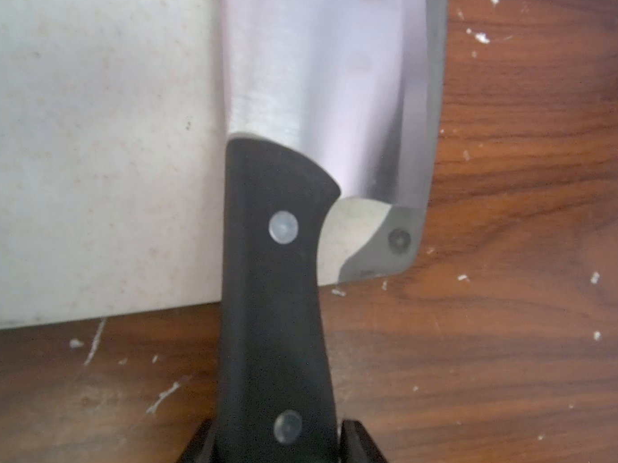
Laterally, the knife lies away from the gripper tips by 1.6 centimeters to the right.
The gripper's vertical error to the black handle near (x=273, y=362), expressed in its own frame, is 2.8 centimeters up.
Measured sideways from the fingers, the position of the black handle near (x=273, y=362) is 0.2 centimeters to the left.
